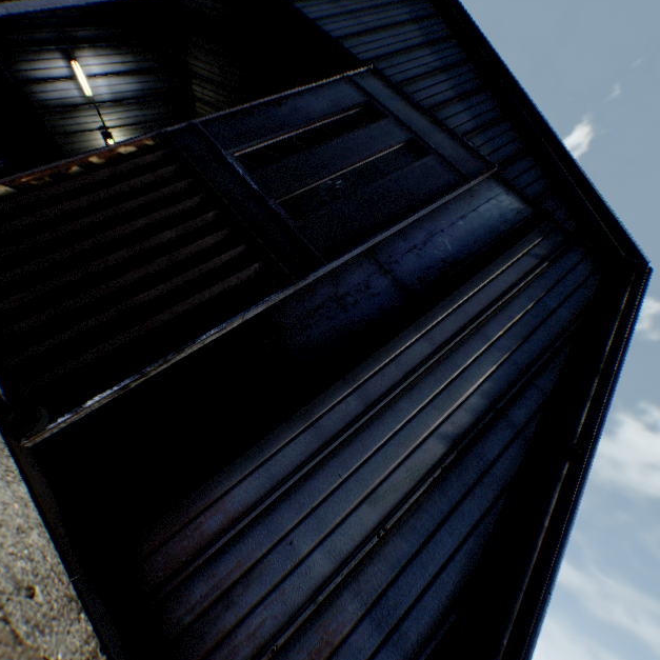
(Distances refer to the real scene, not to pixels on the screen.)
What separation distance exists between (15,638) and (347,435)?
3.77m

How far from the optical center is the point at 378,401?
540 cm

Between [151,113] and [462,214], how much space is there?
870 inches

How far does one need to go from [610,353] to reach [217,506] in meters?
7.21

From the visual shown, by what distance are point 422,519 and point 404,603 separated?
100cm

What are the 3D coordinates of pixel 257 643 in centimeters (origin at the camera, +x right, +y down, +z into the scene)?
(-84, 364, 390)

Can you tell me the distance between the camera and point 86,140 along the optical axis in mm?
20578

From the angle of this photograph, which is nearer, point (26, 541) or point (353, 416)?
point (26, 541)

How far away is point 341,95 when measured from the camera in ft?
28.5

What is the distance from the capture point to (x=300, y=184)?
23.1 ft

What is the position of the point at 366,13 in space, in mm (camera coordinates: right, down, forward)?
(1243, -10602, 11300)

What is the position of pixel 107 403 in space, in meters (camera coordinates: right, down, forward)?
(-3.14, 1.05, 4.78)

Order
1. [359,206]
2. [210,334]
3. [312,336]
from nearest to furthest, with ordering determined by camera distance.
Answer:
[210,334] < [312,336] < [359,206]

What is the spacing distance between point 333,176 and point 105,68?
760 inches

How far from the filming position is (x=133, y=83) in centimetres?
1922

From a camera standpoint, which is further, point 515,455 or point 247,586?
point 515,455

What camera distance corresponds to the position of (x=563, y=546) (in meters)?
4.50

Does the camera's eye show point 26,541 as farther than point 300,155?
No

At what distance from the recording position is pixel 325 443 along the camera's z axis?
16.4ft

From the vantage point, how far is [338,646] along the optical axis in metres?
3.99

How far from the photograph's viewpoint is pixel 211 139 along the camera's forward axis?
716 cm

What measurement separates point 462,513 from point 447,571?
2.50ft

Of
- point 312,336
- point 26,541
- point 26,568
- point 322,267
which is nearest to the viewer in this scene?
point 26,568
